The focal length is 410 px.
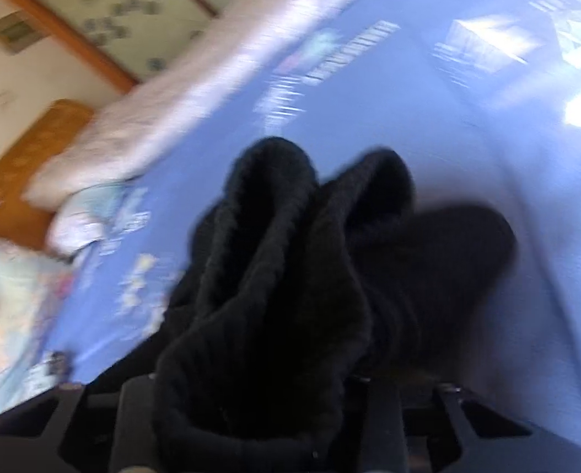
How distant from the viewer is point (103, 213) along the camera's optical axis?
1.029 metres

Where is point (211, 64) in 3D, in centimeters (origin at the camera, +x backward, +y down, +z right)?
(-103.8, -46.4, -20.4)

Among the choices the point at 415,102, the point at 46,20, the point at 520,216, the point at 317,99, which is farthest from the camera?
the point at 46,20

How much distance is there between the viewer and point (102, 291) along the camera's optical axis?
770 millimetres

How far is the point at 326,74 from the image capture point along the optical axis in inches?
23.44

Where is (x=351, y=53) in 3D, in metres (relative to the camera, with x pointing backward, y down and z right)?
(-0.583, -0.277, 0.096)

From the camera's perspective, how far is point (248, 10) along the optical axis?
1136mm

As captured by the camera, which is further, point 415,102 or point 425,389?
point 415,102

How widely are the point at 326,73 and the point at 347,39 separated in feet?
0.309

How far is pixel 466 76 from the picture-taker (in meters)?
0.348

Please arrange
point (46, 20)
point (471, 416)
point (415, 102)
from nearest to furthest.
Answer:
point (471, 416) → point (415, 102) → point (46, 20)

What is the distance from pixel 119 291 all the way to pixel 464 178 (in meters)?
0.603

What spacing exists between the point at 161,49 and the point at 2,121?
970mm

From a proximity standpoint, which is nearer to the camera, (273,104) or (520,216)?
(520,216)

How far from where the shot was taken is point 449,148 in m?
0.310

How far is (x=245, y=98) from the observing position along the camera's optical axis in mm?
841

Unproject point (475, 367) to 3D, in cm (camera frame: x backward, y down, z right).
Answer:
(-19.2, 6.5, 9.6)

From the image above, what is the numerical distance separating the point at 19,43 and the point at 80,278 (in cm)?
155.1

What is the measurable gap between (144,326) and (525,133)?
0.499 meters

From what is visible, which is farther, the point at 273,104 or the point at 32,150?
the point at 32,150

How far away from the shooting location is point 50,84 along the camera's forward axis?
171.8 centimetres

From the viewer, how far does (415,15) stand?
1.668 feet

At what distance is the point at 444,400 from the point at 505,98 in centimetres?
29.5
